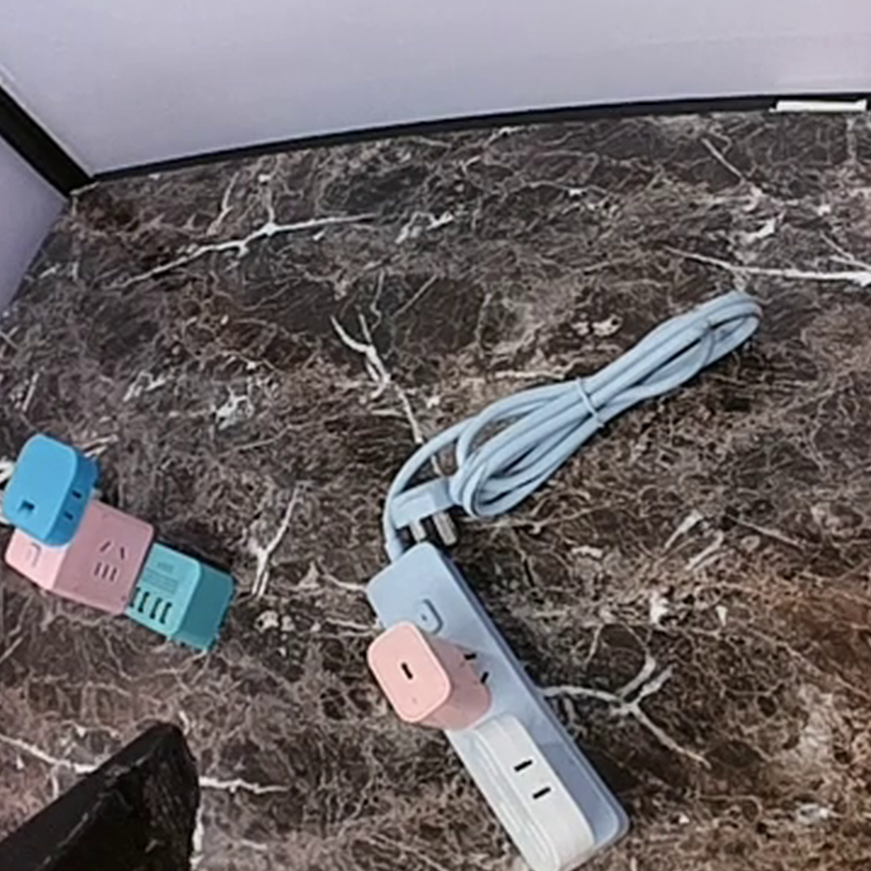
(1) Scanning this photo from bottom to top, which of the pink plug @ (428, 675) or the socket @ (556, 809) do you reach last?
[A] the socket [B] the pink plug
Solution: B
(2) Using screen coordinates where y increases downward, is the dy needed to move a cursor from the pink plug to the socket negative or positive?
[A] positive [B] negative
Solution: A
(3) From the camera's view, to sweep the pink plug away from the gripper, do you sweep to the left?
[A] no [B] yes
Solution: B
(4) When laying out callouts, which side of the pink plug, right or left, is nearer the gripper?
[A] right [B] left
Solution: A
